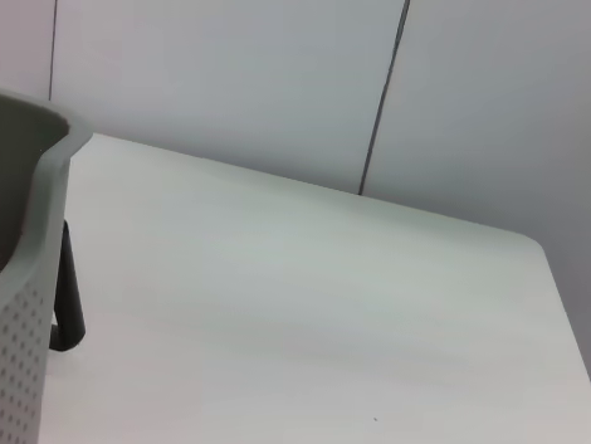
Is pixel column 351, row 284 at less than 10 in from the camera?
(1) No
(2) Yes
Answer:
1
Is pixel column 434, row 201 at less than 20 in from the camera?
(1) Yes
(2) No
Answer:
2
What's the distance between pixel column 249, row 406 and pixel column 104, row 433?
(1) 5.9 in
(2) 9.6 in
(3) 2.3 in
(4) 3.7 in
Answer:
4
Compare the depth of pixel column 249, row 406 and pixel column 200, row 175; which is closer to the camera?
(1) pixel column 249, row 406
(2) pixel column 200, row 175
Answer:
1
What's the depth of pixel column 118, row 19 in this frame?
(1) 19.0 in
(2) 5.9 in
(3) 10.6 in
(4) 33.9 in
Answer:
4
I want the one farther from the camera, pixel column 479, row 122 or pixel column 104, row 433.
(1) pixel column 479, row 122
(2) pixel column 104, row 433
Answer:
1
